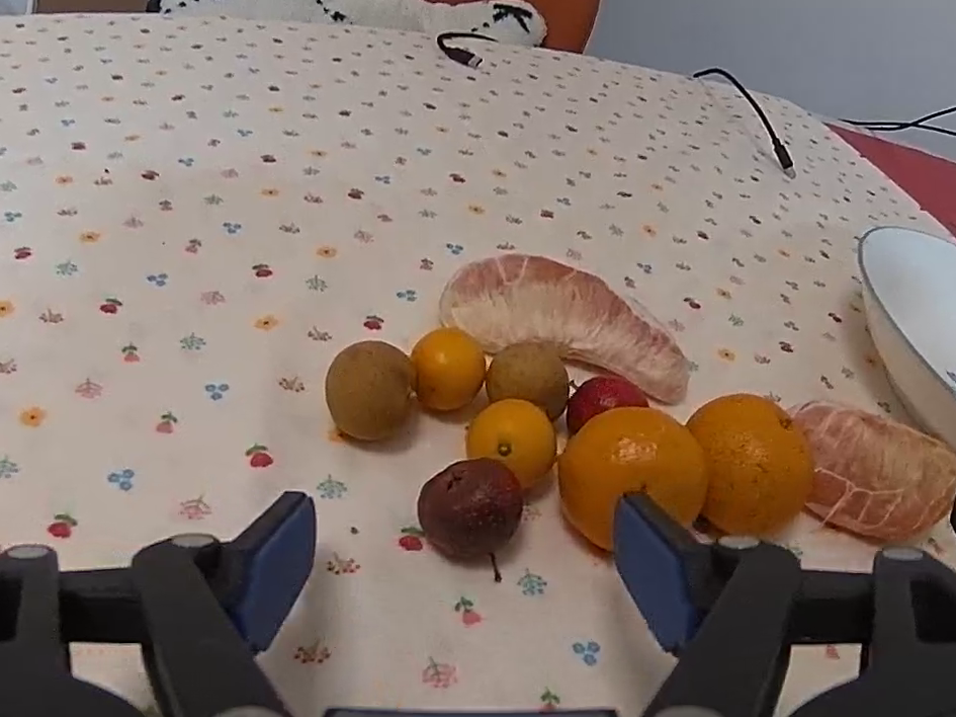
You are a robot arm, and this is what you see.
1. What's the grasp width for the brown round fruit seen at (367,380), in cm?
Approximately 2.3 cm.
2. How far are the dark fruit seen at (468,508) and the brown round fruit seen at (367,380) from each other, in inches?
My estimate is 1.8 in.
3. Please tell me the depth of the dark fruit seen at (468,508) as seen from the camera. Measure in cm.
Somewhere near 17.5 cm.
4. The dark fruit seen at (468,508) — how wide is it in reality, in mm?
About 25 mm across.
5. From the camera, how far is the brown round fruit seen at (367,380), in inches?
That's 7.7 in.
